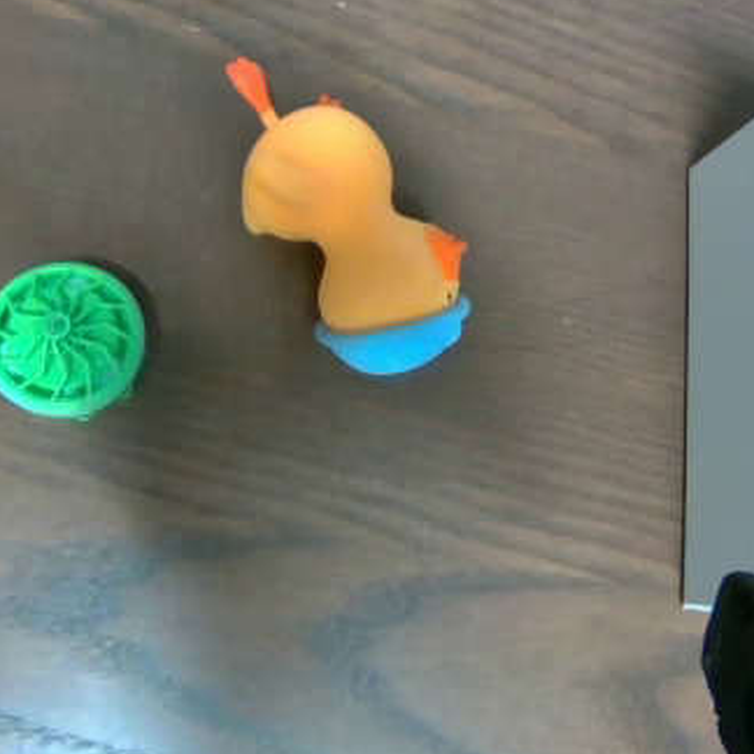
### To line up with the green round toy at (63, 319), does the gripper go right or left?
Left

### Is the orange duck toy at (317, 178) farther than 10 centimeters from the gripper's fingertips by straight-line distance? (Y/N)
Y

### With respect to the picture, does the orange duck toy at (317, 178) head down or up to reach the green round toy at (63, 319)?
Down

